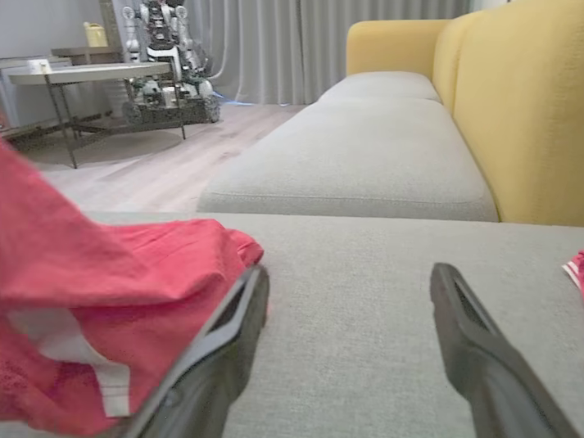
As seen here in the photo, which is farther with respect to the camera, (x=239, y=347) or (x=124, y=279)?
(x=124, y=279)

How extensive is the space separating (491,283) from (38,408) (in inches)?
13.21

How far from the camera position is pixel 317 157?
84.2 cm

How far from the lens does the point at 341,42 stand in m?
3.742

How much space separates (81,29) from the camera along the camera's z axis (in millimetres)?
3369

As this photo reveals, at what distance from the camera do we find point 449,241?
43.4 centimetres

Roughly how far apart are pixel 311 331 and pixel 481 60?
1.010 metres

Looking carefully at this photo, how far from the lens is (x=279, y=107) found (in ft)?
12.523

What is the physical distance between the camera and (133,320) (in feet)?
0.811

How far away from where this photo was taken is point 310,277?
1.257 feet

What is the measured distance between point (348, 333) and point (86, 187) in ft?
6.511

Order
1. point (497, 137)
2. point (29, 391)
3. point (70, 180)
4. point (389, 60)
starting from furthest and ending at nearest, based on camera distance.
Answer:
1. point (389, 60)
2. point (70, 180)
3. point (497, 137)
4. point (29, 391)

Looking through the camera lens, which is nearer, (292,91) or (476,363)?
(476,363)

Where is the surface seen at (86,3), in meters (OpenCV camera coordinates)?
(-1.639, -1.731, 3.405)

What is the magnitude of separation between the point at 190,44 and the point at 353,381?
333.5cm

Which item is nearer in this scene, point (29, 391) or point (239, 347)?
point (239, 347)

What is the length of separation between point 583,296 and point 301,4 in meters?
3.949

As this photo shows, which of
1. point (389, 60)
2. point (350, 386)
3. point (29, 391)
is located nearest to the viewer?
point (29, 391)

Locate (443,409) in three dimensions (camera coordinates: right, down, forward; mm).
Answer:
(94, 119, 246)

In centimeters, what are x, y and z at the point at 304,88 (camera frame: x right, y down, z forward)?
(13.1, -128.0, 400.8)

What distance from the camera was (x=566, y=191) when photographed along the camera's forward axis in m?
0.567

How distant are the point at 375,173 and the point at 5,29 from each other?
3.052m

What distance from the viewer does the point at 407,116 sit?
116.8cm
